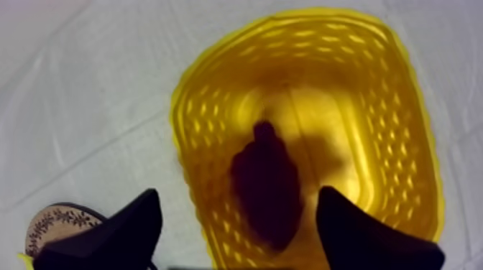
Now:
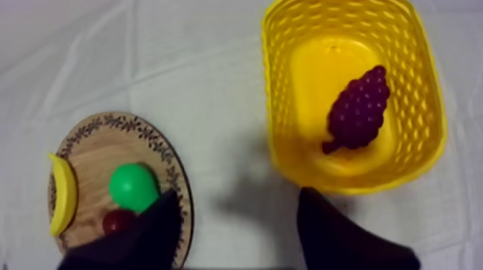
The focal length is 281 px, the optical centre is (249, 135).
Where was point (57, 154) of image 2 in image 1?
[26, 251]
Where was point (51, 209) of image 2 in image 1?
out of view
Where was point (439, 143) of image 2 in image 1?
[435, 232]
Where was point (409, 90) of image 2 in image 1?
[393, 139]
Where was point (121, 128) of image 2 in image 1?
[73, 223]
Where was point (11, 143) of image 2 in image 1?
out of view
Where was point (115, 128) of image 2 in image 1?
[67, 223]
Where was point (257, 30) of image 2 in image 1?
hidden
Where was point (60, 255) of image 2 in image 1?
out of view
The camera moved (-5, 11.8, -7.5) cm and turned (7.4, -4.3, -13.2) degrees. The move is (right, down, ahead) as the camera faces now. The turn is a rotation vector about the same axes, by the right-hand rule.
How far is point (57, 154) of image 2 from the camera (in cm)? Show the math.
In image 1: (26, 251)
Lens distortion: too large to triangulate
Depth: about 42.3 cm
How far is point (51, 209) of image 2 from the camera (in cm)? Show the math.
In image 1: out of view, so can't triangulate
Depth: about 41.1 cm
